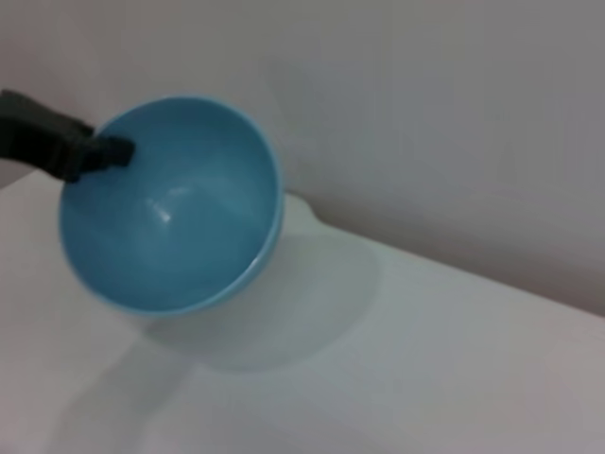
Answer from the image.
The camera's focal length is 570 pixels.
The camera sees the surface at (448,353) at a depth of 37.4 cm.
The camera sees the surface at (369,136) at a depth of 45.6 cm.
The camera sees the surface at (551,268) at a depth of 42.4 cm.
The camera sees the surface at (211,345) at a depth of 42.3 cm.
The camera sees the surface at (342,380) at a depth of 37.3 cm.
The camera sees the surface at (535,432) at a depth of 31.9 cm.
